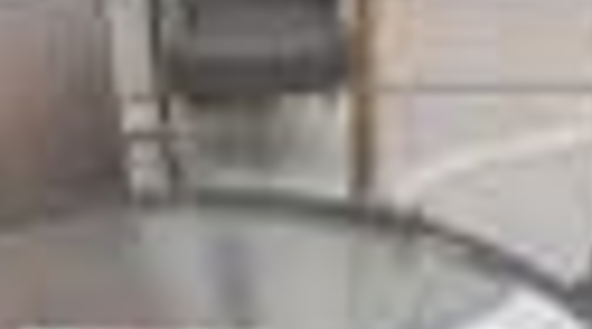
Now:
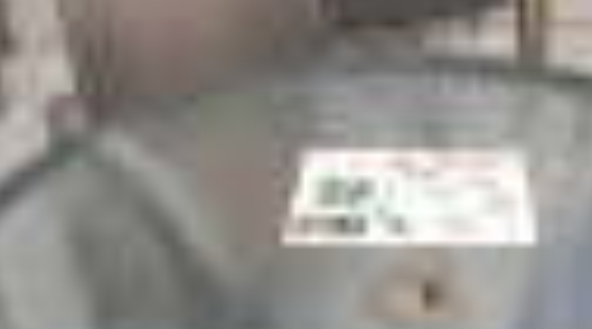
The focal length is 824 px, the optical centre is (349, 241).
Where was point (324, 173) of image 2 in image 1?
out of view
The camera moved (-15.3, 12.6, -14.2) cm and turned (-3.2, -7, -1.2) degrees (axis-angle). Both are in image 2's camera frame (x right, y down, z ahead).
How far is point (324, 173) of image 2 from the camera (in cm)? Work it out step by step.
In image 1: out of view, so can't triangulate
Depth ≈ 80.0 cm
